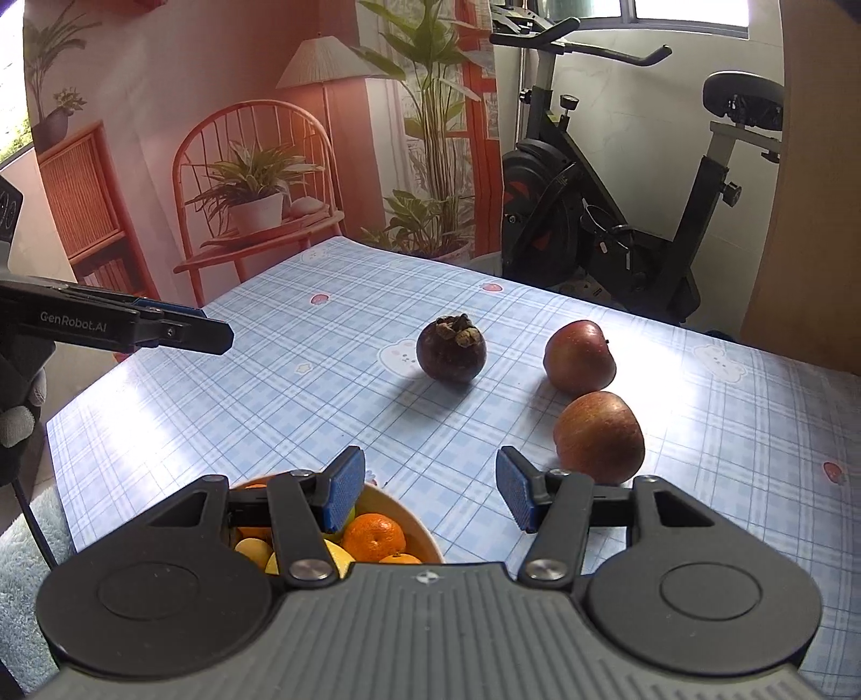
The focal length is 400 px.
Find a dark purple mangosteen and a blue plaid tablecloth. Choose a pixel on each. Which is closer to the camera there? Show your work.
Dark purple mangosteen: pixel (450, 349), depth ~ 33.1 cm
Blue plaid tablecloth: pixel (301, 388), depth ~ 37.8 cm
Depths: 33.1 < 37.8
Answer: dark purple mangosteen
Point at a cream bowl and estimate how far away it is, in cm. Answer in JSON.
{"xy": [414, 525], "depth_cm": 22.2}
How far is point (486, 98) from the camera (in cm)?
98.4
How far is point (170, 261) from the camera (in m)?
0.849
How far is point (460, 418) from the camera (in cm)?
32.7
